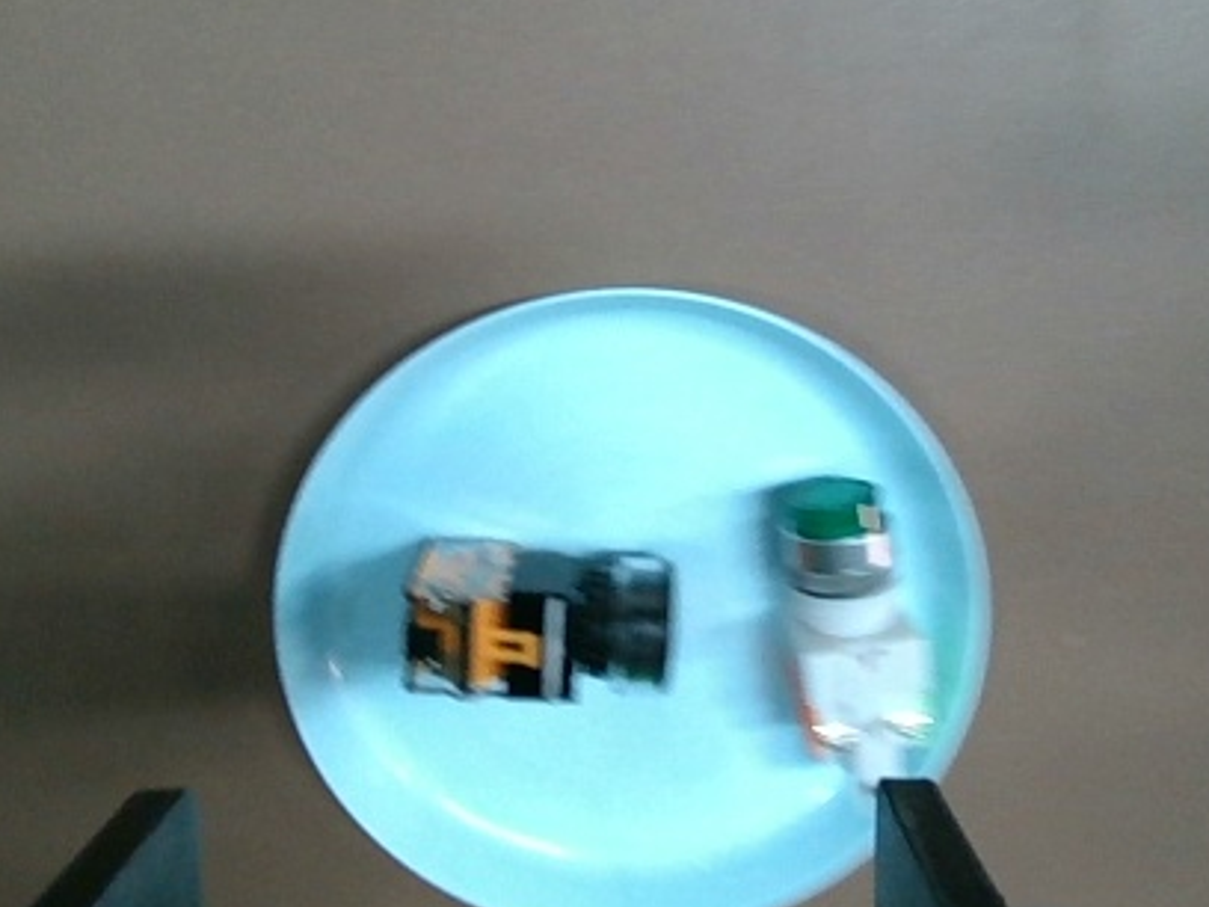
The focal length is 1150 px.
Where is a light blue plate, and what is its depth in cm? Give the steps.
Pixel: (629, 419)
Opposite edges: (277, 615), (988, 615)
Span in pixels = 988 - 277 = 711 px
Real span: about 18.6 cm
Depth = focal length * real span / span in pixels = 1150 * 18.6 / 711 = 30.1 cm
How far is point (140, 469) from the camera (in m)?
0.304
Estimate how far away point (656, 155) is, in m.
0.286
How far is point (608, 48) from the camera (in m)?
0.280
